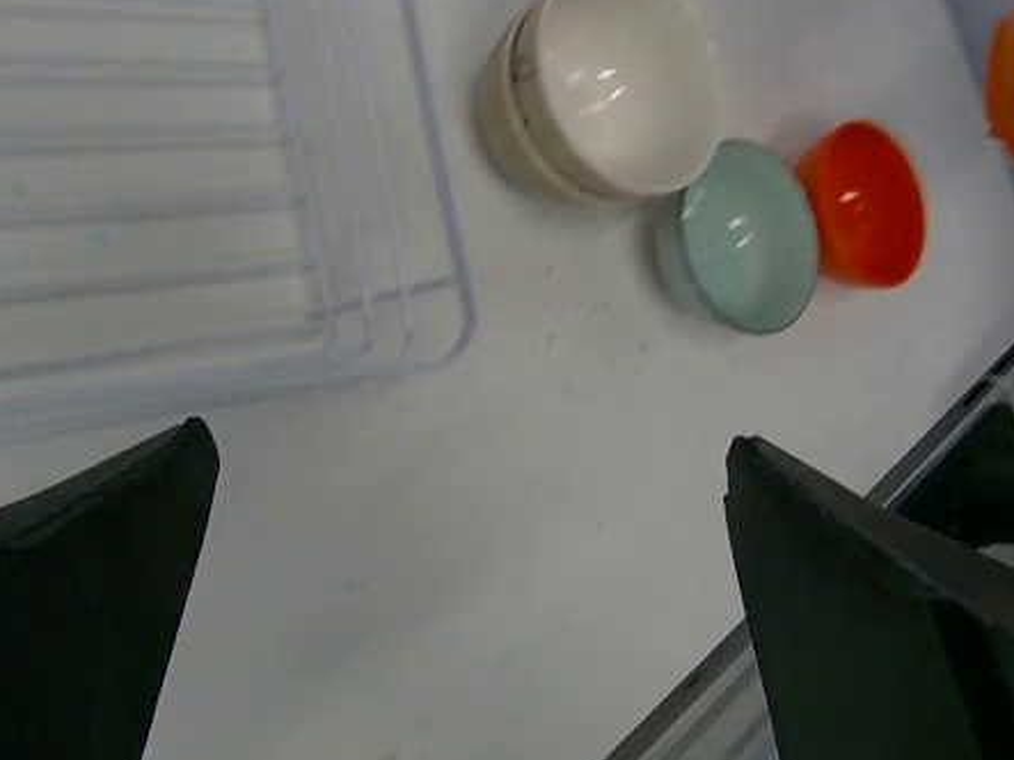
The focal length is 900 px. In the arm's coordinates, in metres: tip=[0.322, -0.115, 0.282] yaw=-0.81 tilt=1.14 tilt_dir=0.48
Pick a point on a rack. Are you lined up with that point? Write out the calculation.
Rack: pixel (111, 165)
Going straight down, the gripper lands at: (153, 481)
Gap right in the picture ≈ -0.029 m
Gap up in the picture ≈ 0.134 m
Picture right, in the arm's axes = (cos(yaw), sin(yaw)) = (cos(-0.81), sin(-0.81)) = (0.689, -0.724)
Picture up, in the arm's axes = (-sin(yaw), cos(yaw)) = (0.724, 0.689)
Move = gap right * picture right + gap up * picture up = -0.029 * (0.689, -0.724) + 0.134 * (0.724, 0.689) = (0.077, 0.113) m
Goal = tip + move = (0.322, -0.115) + (0.077, 0.113) = (0.399, -0.002) m
Length of the move = sqrt(0.077^2 + 0.113^2) = 0.137 m
Lined up (within 0.02 m)? 0.137 >= 0.02, so no
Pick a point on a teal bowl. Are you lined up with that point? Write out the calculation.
Teal bowl: pixel (738, 241)
Going straight down, the gripper lands at: (153, 481)
Gap right in the picture ≈ 0.322 m
Gap up in the picture ≈ 0.155 m
Picture right, in the arm's axes = (cos(yaw), sin(yaw)) = (cos(-0.81), sin(-0.81)) = (0.689, -0.724)
Picture up, in the arm's axes = (-sin(yaw), cos(yaw)) = (0.724, 0.689)
Move = gap right * picture right + gap up * picture up = 0.322 * (0.689, -0.724) + 0.155 * (0.724, 0.689) = (0.334, -0.126) m
Goal = tip + move = (0.322, -0.115) + (0.334, -0.126) = (0.656, -0.241) m
Length of the move = sqrt(0.334^2 + (-0.126)^2) = 0.357 m
Lined up (within 0.02 m)? 0.357 >= 0.02, so no
